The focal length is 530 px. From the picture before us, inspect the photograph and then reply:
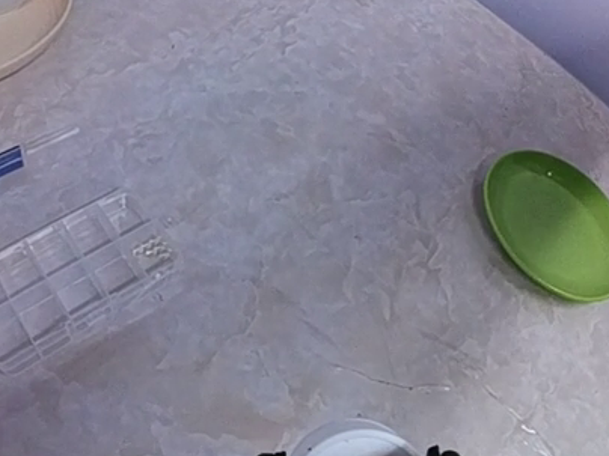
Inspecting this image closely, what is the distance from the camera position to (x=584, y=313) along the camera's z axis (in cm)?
37.4

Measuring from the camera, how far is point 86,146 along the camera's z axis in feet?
1.165

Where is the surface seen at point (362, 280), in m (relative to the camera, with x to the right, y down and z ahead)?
(0.038, 0.035, 0.347)

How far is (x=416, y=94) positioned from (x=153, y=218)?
0.888 ft

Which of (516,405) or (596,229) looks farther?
(596,229)

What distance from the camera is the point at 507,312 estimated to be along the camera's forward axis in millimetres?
358

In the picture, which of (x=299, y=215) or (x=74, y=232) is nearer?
(x=74, y=232)

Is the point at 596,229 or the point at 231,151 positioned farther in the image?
the point at 596,229

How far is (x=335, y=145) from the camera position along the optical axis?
16.18 inches

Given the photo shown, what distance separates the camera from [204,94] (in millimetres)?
409

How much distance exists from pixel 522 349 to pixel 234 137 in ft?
0.849

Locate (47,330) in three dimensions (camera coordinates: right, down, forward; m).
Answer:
(-0.147, 0.059, 0.278)

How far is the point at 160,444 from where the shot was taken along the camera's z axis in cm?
26.0

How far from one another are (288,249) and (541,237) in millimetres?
210

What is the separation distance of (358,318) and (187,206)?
132 mm

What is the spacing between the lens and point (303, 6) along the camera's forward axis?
1.689 feet

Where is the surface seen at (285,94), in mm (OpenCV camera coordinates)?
(-16, -110, 431)

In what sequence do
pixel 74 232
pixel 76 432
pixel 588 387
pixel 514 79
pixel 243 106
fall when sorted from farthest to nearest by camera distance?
pixel 514 79
pixel 243 106
pixel 588 387
pixel 74 232
pixel 76 432

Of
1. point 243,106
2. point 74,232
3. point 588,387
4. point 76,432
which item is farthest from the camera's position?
point 243,106

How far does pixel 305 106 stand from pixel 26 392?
0.299 metres

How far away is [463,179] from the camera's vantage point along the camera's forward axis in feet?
1.391

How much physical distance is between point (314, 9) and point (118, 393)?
0.413m

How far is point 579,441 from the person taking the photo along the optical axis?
1.017ft
